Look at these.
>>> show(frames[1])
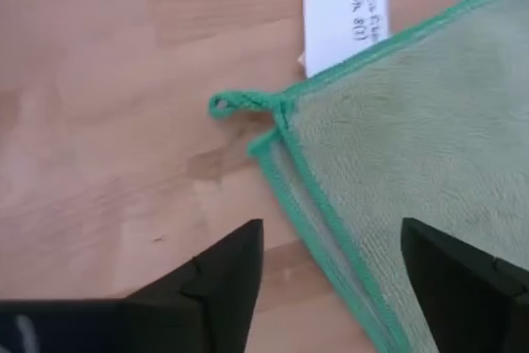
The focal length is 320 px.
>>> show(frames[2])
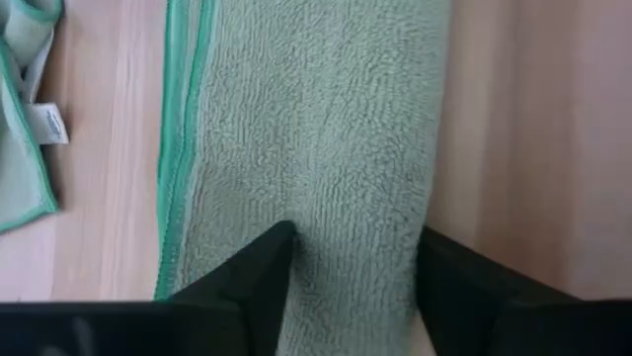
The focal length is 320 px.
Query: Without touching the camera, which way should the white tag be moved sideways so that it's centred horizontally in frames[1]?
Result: left
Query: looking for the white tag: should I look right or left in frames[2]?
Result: left
